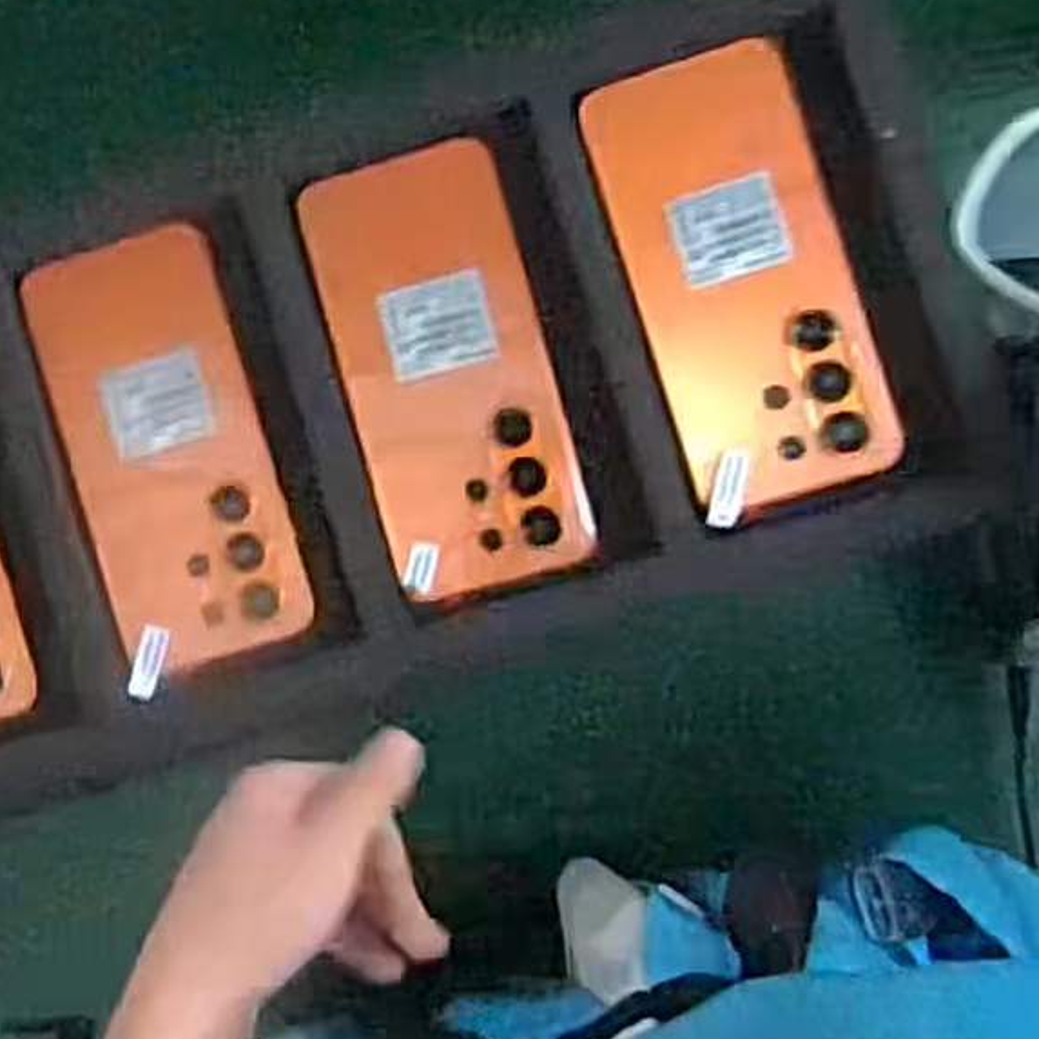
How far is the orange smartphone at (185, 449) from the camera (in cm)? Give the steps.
Edge pixels: (106, 244), (233, 656)
Real size parallel to the image plane ≈ 17.2 cm
Apparent size = √((233 - 106)² + (656 - 244)²) = 431 px
Focal length ≈ 1370 px
Distance from the camera = focal length · real size / apparent size = 1370 · 17.2 / 431 = 54.7 cm
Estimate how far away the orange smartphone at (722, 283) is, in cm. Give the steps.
Edge pixels: (671, 62), (808, 497)
Real size parallel to the image plane ≈ 17.5 cm
Apparent size = √((808 - 671)² + (497 - 62)²) = 456 px
Distance from the camera = focal length · real size / apparent size = 1370 · 17.5 / 456 = 52.6 cm
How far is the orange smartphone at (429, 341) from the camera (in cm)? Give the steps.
Edge pixels: (387, 159), (505, 588)
Real size parallel to the image plane ≈ 17.3 cm
Apparent size = √((505 - 387)² + (588 - 159)²) = 445 px
Distance from the camera = focal length · real size / apparent size = 1370 · 17.3 / 445 = 53.3 cm
